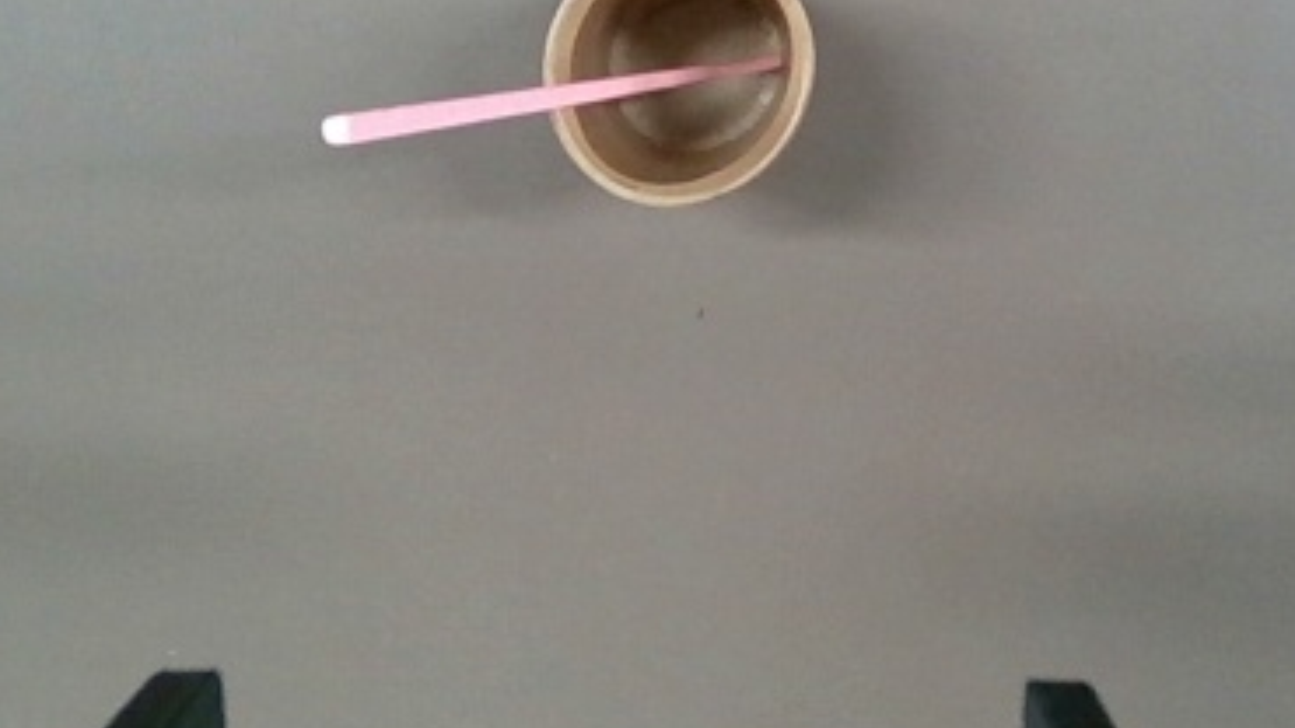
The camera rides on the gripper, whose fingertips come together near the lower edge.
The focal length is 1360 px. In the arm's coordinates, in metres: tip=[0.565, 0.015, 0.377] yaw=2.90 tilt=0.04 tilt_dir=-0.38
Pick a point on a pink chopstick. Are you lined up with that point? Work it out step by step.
Pink chopstick: pixel (432, 124)
Going straight down, the gripper lands at: (732, 261)
Offset right in the image ≈ -0.074 m
Offset up in the image ≈ 0.064 m
Image right, in the arm's axes = (cos(yaw), sin(yaw)) = (cos(2.90), sin(2.90)) = (-0.971, 0.239)
Image up, in the arm's axes = (-sin(yaw), cos(yaw)) = (-0.239, -0.971)
Move = offset right × image right + offset up × image up = -0.074 × (-0.971, 0.239) + 0.064 × (-0.239, -0.971) = (0.057, -0.080) m
Goal = tip + move = (0.565, 0.015) + (0.057, -0.080) = (0.622, -0.065) m
Length of the move = √(0.057² + (-0.080)²) = 0.098 m
Lined up (within 0.02 m)? 0.098 ≥ 0.02, so no
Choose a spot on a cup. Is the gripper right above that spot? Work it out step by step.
Cup: pixel (691, 19)
Going straight down, the gripper lands at: (732, 261)
Offset right in the image ≈ -0.015 m
Offset up in the image ≈ 0.097 m
Image right, in the arm's axes = (cos(yaw), sin(yaw)) = (cos(2.90), sin(2.90)) = (-0.971, 0.239)
Image up, in the arm's axes = (-sin(yaw), cos(yaw)) = (-0.239, -0.971)
Move = offset right × image right + offset up × image up = -0.015 × (-0.971, 0.239) + 0.097 × (-0.239, -0.971) = (-0.009, -0.098) m
Goal = tip + move = (0.565, 0.015) + (-0.009, -0.098) = (0.556, -0.083) m
Length of the move = √((-0.009)² + (-0.098)²) = 0.098 m
Lined up (within 0.02 m)? 0.098 ≥ 0.02, so no
